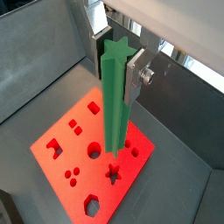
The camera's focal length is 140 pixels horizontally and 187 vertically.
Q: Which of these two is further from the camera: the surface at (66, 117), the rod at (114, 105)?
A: The surface at (66, 117)
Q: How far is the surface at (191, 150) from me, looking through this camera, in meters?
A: 0.405 meters
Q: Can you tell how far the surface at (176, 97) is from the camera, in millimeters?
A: 368 millimeters
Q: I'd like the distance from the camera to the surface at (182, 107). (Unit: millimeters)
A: 367 millimeters
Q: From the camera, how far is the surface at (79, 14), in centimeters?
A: 49.5 centimeters
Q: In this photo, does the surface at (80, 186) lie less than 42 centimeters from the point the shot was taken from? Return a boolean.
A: True
